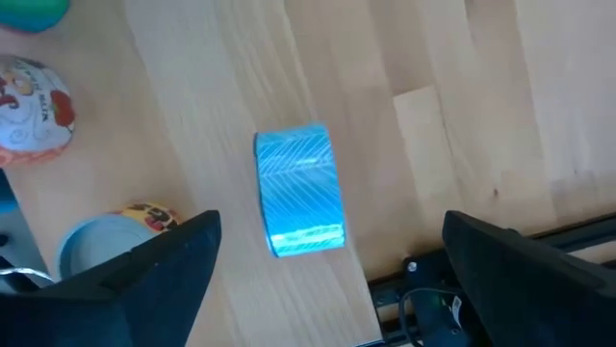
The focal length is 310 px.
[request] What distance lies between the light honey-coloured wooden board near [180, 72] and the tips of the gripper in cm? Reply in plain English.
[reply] Distance from the claw tips to the light honey-coloured wooden board near [180, 72] is estimated at 13.7 centimetres.
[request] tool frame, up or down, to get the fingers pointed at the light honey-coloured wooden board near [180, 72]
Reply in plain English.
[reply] For pointing at the light honey-coloured wooden board near [180, 72], the required vertical shift in the gripper frame is up.
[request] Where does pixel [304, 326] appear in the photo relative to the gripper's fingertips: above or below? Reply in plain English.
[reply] In the photo, pixel [304, 326] is below the gripper's fingertips.
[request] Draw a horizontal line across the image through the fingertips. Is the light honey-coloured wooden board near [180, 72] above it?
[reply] Yes.
